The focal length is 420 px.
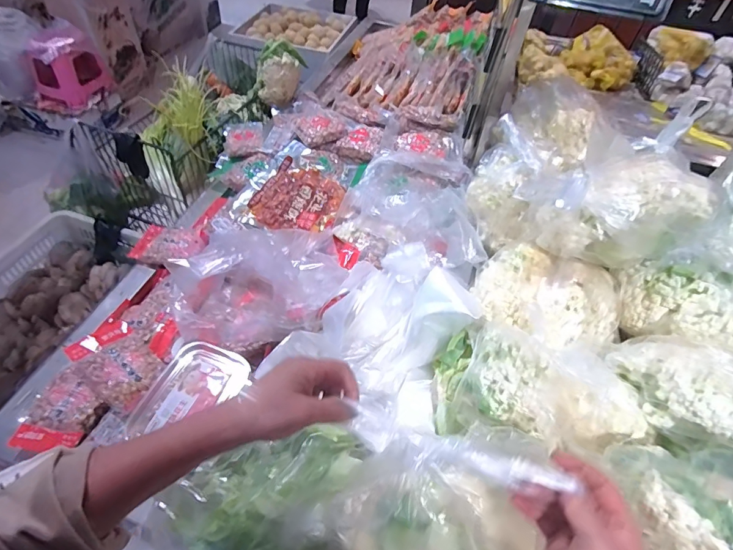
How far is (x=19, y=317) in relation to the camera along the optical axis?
908mm

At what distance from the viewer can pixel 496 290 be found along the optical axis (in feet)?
2.137

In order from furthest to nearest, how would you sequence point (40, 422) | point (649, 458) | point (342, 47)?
1. point (342, 47)
2. point (40, 422)
3. point (649, 458)

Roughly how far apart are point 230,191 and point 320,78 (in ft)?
2.220

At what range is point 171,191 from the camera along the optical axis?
104.8 cm

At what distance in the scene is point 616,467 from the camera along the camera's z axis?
0.466 meters

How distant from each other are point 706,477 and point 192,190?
114.2 centimetres

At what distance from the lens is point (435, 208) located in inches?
29.17

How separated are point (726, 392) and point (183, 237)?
0.872m

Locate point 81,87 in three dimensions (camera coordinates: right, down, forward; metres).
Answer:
(-1.523, -1.002, 2.116)

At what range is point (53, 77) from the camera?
6.522 ft

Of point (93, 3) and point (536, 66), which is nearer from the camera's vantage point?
point (536, 66)

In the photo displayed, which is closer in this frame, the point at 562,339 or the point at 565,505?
the point at 565,505

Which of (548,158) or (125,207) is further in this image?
(125,207)

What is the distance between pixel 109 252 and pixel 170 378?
0.660 meters

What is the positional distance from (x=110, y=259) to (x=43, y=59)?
161.0 cm

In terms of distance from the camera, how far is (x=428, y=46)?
1.381 meters

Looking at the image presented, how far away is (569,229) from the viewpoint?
58.5cm

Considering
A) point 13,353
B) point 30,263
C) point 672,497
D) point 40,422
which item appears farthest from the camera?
point 30,263

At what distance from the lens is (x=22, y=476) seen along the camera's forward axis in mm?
295

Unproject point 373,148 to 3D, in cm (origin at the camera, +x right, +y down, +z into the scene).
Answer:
(1.2, -27.1, 89.2)

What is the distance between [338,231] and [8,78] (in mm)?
2350

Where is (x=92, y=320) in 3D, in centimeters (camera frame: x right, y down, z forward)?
(-50.5, 8.2, 73.0)
